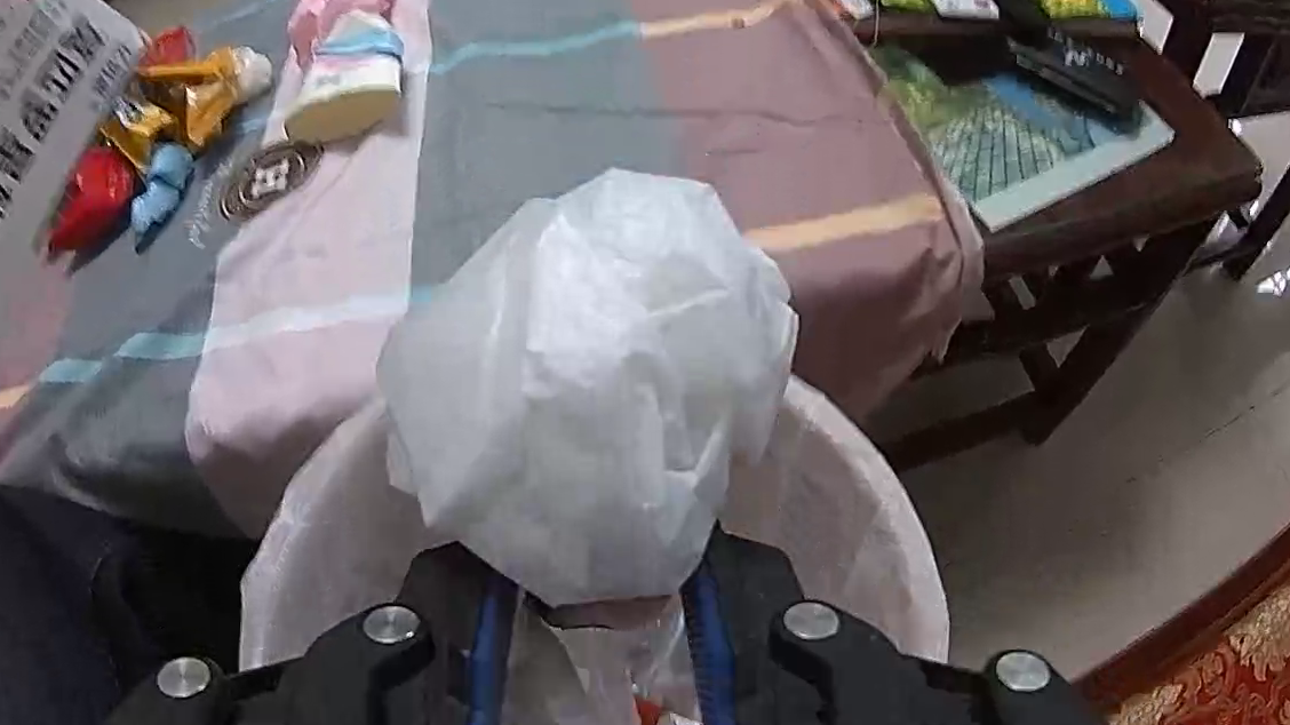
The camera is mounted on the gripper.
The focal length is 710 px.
Would you mind estimating how wide the white plastic bag at (572, 392) is (inches)?
The real width of the white plastic bag at (572, 392) is roughly 1.8 inches.
